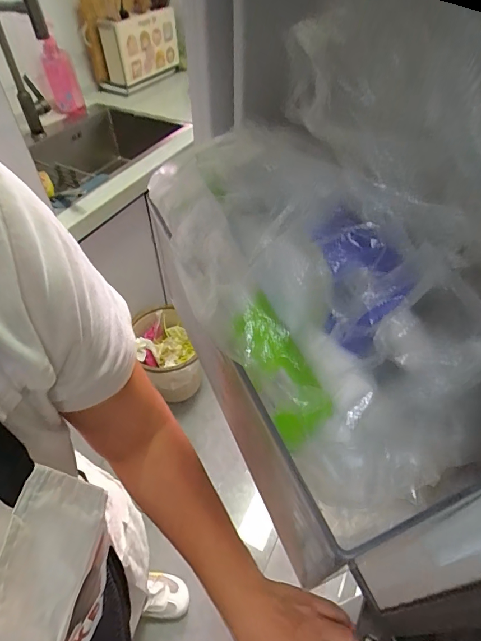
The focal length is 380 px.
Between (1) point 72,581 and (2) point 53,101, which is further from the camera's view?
(2) point 53,101

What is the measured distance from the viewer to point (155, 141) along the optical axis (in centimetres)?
141.6

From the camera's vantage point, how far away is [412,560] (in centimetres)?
28.0

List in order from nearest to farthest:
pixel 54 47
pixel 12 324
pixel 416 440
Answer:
1. pixel 416 440
2. pixel 12 324
3. pixel 54 47

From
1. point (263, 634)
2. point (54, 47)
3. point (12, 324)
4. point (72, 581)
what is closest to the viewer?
point (12, 324)

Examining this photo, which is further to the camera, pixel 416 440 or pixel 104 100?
pixel 104 100

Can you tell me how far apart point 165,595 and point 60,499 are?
1.066 meters

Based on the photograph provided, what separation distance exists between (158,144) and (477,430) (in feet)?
4.925

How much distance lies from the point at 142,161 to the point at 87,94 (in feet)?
0.972

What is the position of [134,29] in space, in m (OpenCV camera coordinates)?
(-0.367, -1.005, 1.304)

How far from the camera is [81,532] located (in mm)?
235

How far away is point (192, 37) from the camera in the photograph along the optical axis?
230 millimetres

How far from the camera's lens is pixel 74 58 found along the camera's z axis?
4.368 feet

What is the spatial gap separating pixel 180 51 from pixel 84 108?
17.36 inches

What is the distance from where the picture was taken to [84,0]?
1.254 m

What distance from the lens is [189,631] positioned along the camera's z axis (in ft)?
3.415

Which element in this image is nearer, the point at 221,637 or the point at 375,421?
the point at 375,421

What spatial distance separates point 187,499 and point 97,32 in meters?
1.562

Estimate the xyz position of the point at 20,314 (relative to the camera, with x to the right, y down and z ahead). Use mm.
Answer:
(-110, -3, 189)

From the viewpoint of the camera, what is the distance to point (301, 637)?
36.4 cm

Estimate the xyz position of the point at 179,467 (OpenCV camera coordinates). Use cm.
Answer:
(-6.0, 14.4, 37.2)

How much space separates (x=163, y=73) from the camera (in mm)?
1470

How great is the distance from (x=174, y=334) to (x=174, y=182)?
1266mm
